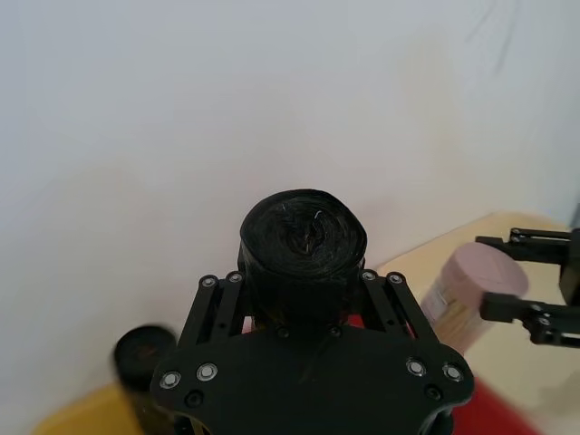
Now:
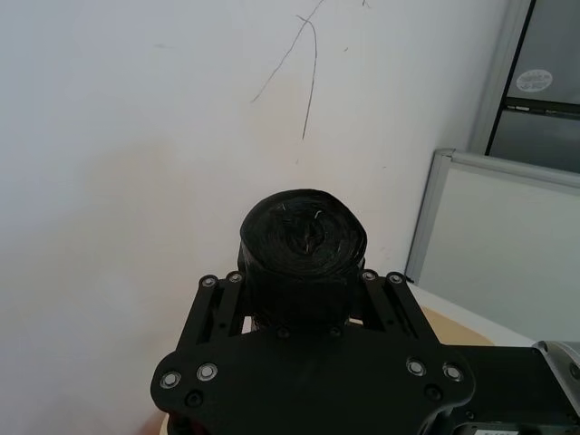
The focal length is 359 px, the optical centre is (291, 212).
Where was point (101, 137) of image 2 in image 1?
[373, 62]
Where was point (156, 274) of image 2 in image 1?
[378, 167]
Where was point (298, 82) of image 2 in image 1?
[493, 27]
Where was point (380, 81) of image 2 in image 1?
[563, 25]
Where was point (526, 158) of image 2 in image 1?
out of view
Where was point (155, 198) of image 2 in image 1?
[389, 109]
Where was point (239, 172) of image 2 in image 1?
[440, 98]
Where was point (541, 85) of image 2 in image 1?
out of view
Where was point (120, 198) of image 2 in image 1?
[372, 106]
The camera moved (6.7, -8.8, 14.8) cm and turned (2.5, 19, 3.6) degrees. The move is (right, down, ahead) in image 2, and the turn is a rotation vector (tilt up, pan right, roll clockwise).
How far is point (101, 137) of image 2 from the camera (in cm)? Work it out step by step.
Same point in image 1: (373, 62)
Lens distortion: small
With the camera's turn undone = (373, 62) rotated by (-2.5, -19, -3.6) degrees = (243, 81)
Parallax in x = 243 - 101 = 142 px
Pixels from centre = 243 - 291 = -48 px
Depth = (focal length * move right - pixels from centre * move ahead) / parallax = (359 * 6.7 - (-48) * 14.8) / 142 = (2405.3 - (-710.4)) / 142 = 3115.7 / 142 = 21.9 cm
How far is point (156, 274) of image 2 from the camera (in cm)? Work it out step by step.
Same point in image 1: (378, 167)
Lens distortion: small
With the camera's turn undone = (378, 167) rotated by (-2.5, -19, -3.6) degrees = (255, 182)
Parallax in x = 255 - 156 = 99 px
Pixels from centre = 255 - 291 = -36 px
Depth = (focal length * move right - pixels from centre * move ahead) / parallax = (359 * 6.7 - (-36) * 14.8) / 99 = (2405.3 - (-532.8)) / 99 = 2938.1 / 99 = 29.7 cm
